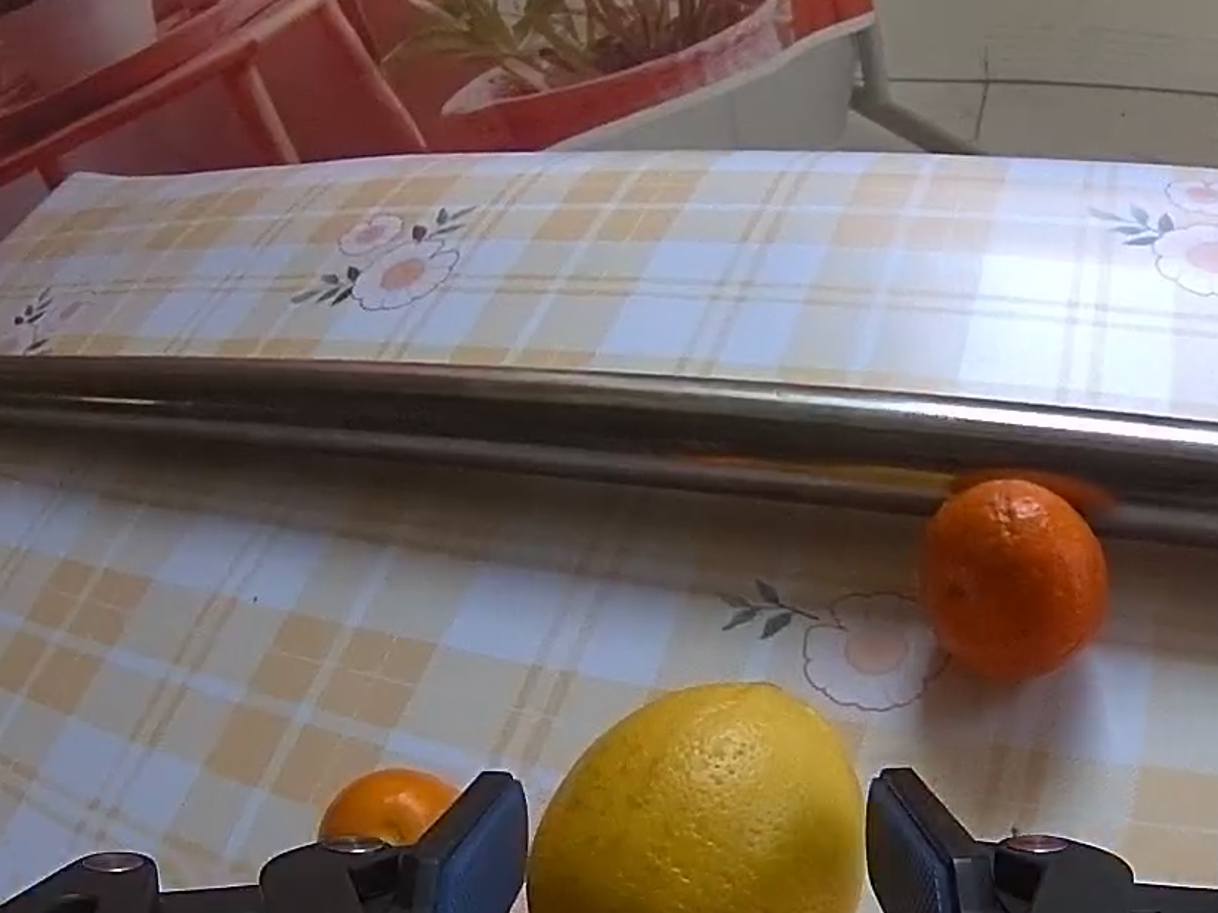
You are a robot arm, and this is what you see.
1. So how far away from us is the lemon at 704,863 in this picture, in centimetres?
Its depth is about 16.4 cm.
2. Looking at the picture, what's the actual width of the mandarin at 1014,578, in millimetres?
Around 38 mm across.
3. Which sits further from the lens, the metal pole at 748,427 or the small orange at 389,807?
My answer is the metal pole.
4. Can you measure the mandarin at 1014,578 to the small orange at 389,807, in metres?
Just about 0.125 m.
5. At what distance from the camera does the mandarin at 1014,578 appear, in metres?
0.205 m.
